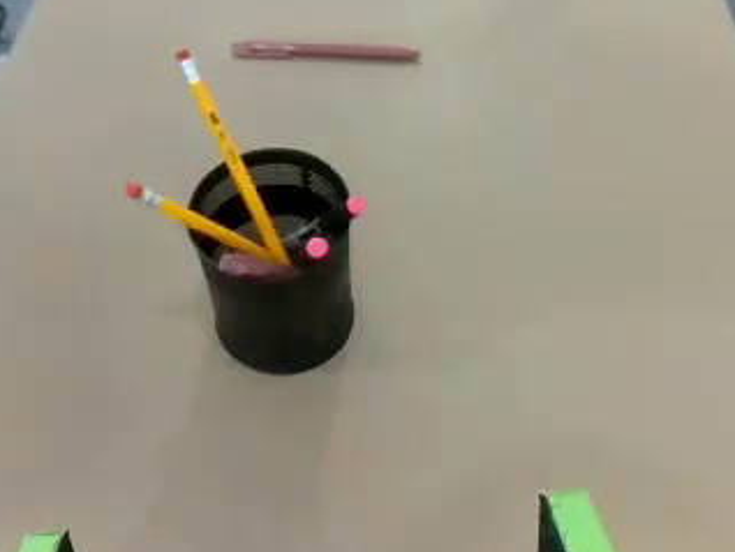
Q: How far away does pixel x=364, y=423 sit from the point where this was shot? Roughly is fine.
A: 0.46m
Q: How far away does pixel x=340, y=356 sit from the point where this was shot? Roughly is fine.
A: 0.48m
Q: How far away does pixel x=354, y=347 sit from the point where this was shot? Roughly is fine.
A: 0.49m
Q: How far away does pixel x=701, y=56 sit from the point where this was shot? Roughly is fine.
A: 0.63m
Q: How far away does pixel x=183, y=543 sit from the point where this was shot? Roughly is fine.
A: 0.42m
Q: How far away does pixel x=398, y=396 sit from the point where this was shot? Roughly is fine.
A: 0.47m
